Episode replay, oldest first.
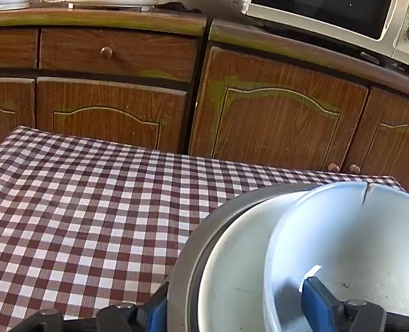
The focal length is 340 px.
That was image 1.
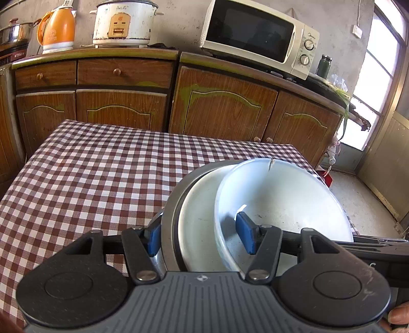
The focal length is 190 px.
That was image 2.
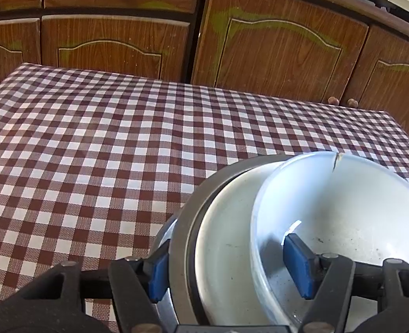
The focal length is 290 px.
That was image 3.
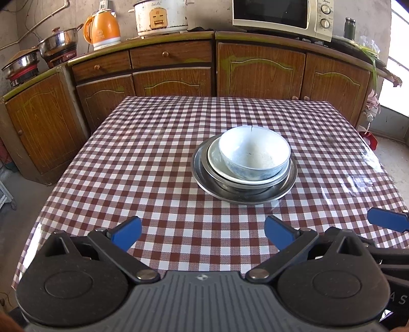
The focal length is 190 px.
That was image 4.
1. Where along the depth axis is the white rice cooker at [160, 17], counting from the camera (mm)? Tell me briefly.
625mm, roughly.
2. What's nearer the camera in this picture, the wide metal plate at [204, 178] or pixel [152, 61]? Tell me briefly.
Closer: the wide metal plate at [204, 178]
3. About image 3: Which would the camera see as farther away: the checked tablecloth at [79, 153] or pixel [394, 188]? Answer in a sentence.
The checked tablecloth at [79, 153] is further.
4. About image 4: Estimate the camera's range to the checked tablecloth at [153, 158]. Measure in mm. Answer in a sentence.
That's 427mm.
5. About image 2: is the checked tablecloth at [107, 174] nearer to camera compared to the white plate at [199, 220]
No.
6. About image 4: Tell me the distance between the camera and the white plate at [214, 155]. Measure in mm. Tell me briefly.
338mm.
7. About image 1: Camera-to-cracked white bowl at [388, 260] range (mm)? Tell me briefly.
Depth: 154mm.
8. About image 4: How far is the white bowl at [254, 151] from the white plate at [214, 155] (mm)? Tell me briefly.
Approximately 89mm.
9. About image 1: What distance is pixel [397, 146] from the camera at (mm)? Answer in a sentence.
Pixel [397, 146] sits about 752mm away.
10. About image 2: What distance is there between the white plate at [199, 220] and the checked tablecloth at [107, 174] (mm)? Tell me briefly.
Roughly 339mm in a straight line.
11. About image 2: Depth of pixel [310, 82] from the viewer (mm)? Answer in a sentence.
Pixel [310, 82] sits about 729mm away.
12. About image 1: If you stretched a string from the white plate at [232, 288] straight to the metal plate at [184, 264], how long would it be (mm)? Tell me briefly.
Looks like 21mm.
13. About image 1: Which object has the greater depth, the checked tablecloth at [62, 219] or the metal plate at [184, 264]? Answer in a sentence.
The more distant is the checked tablecloth.
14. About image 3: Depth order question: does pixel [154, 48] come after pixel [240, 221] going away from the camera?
Yes.
